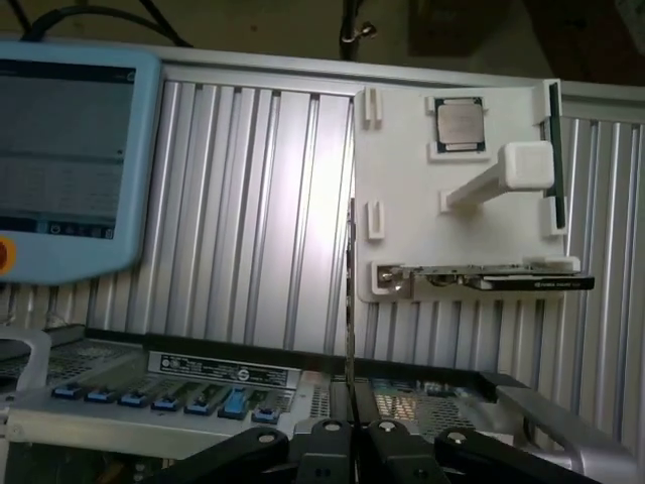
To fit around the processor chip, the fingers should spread 43 mm.
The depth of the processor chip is 374 mm.
